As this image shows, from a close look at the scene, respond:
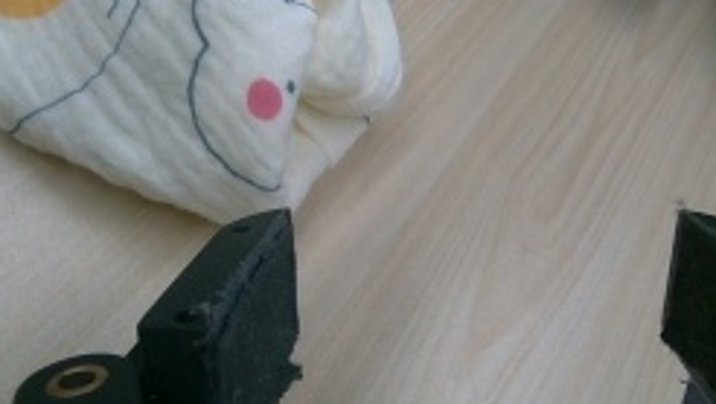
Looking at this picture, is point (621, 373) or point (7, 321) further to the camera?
point (621, 373)

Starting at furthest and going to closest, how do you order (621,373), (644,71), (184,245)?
(644,71), (621,373), (184,245)

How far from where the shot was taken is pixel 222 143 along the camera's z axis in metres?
0.14

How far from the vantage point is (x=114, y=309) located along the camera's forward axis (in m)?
0.15

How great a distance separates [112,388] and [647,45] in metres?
0.27

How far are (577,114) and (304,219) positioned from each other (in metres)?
0.12

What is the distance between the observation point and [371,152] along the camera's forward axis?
193 mm

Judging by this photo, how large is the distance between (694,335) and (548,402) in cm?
9.5

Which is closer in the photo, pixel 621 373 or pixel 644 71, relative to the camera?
pixel 621 373

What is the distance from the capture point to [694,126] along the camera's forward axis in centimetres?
25.6

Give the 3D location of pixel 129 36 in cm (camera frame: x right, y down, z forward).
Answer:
(-4.9, -3.6, 14.4)

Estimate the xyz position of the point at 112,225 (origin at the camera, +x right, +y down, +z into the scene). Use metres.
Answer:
(-0.058, 0.006, 0.158)

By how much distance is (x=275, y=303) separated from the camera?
0.09 metres

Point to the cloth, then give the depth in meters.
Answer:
(190,27), 0.140 meters

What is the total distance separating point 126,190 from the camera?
0.534 feet

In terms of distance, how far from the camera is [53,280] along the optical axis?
0.487 feet

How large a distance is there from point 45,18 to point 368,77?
0.08 metres

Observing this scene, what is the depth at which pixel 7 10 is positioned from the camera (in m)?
0.16
